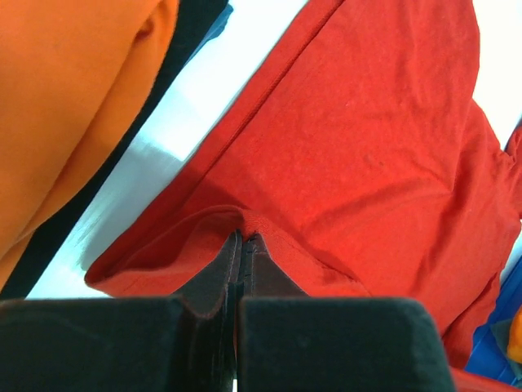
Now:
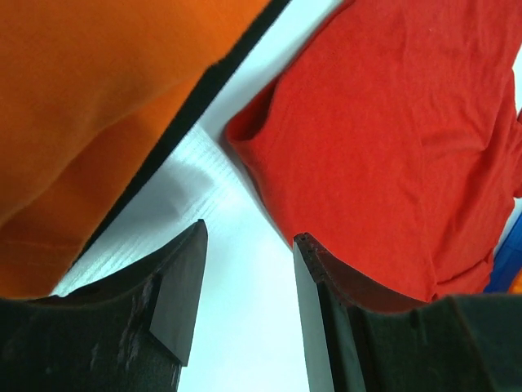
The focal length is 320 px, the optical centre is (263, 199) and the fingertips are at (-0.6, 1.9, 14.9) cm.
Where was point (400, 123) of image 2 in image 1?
[323, 196]
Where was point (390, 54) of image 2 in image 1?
[294, 139]
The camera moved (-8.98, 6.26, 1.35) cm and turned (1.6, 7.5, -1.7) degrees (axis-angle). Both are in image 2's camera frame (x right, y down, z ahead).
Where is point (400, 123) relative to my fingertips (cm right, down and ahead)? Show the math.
In image 1: (323, 196)
Lens distortion: small
With the camera's turn undone = (323, 196) rotated by (-1.6, -7.5, 1.7) degrees = (280, 206)
Disparity in x = 280 − 400 = -120 px
Pixels from centre = 280 − 263 = 17 px
Depth = (focal length × move right − pixels from centre × move ahead) / disparity = (320 × (-8.98) − 17 × 1.35) / (-120) = (-2873.6 − 22.95) / (-120) = -2896.55 / (-120) = 24.1 cm
Right of the camera = (x − centre x) × depth / focal length = (400 − 263) × 24.1 / 320 = 10.3 cm
Down from the camera = (y − centre y) × depth / focal length = (123 − 199) × 24.1 / 320 = -5.7 cm
Offset = (right, down, depth) − fingertips = (10.3, -5.7, 24.1) − (-0.6, 1.9, 14.9) = (10.9, -7.6, 9.2) cm
Would the fingertips close on that exact spot? no
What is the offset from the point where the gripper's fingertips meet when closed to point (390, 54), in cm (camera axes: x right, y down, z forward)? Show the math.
In image 1: (294, 139)
Lens distortion: small
With the camera's turn undone = (294, 139) rotated by (-1.6, -7.5, 1.7) degrees = (254, 149)
Disparity in x = 254 − 390 = -136 px
Pixels from centre = 254 − 263 = -9 px
Depth = (focal length × move right − pixels from centre × move ahead) / disparity = (320 × (-8.98) − (-9) × 1.35) / (-136) = (-2873.6 − (-12.15)) / (-136) = -2861.45 / (-136) = 21.0 cm
Right of the camera = (x − centre x) × depth / focal length = (390 − 263) × 21.0 / 320 = 8.3 cm
Down from the camera = (y − centre y) × depth / focal length = (54 − 199) × 21.0 / 320 = -9.5 cm
Offset = (right, down, depth) − fingertips = (8.3, -9.5, 21.0) − (-0.6, 1.9, 14.9) = (8.9, -11.4, 6.1) cm
Would the fingertips close on that exact spot? no
